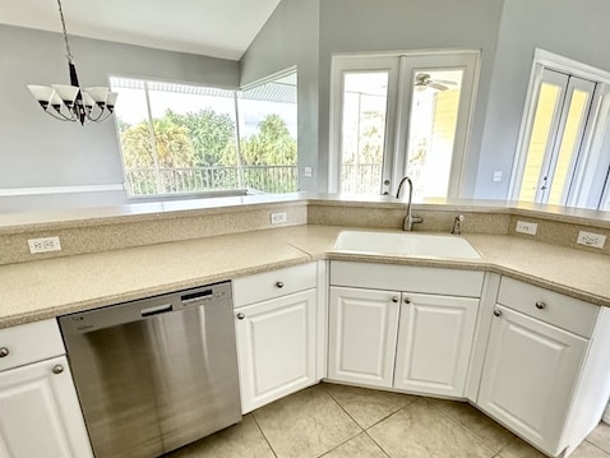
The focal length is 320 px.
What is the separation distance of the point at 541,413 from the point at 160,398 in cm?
165

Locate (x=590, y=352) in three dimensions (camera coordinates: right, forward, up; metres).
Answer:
(1.11, 1.16, -0.49)

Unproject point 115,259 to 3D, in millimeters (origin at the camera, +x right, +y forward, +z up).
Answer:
(-870, 1488, -149)

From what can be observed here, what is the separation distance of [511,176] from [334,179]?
1.95 meters

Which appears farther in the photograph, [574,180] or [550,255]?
[574,180]

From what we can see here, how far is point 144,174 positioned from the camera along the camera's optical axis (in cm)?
533

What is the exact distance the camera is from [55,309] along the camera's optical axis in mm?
1038

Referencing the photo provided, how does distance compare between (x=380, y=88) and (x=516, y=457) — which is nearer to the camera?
(x=516, y=457)

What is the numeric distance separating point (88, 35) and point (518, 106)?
538 cm

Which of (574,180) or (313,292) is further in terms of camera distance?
(574,180)

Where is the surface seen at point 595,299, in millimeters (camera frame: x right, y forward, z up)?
(1052, 1090, -257)

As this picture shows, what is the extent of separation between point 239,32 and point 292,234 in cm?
410

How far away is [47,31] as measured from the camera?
14.3 ft

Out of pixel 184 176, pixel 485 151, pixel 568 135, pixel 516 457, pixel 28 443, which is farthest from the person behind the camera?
pixel 184 176

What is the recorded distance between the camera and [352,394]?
1.79m

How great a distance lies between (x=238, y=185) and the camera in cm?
620

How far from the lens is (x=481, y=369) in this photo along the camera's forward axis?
1.53 meters

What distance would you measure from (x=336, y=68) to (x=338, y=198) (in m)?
1.96

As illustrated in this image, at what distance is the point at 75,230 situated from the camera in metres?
1.53

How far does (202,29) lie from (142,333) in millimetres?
4753

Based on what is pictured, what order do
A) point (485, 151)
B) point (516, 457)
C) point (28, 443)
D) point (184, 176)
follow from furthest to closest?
point (184, 176) > point (485, 151) > point (516, 457) > point (28, 443)

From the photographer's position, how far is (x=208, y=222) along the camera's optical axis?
184 centimetres

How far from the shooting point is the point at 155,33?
4.69m
